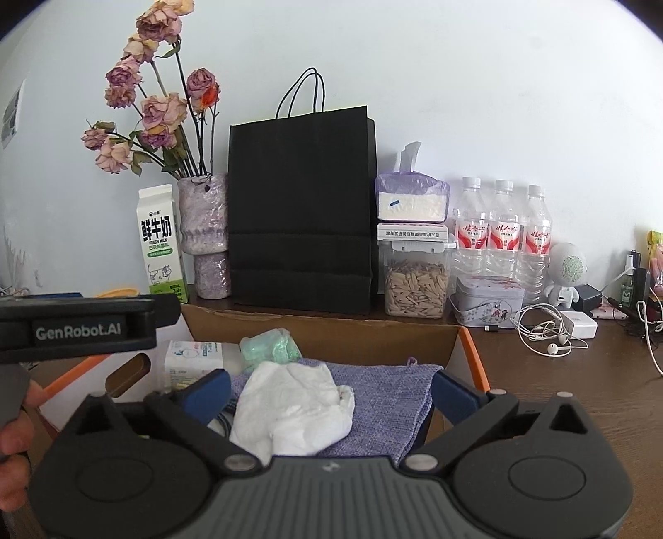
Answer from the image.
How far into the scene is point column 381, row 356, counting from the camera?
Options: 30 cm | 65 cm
30 cm
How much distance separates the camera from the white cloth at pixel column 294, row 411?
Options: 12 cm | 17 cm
17 cm
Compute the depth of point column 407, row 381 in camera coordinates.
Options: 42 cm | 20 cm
20 cm
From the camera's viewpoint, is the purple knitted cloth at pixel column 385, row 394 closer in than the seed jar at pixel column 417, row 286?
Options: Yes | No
Yes
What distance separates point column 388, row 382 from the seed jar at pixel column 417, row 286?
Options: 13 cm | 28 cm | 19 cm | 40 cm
28 cm
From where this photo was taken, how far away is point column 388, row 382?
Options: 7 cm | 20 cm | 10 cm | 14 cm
20 cm
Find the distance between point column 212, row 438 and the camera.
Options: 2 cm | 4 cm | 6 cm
6 cm
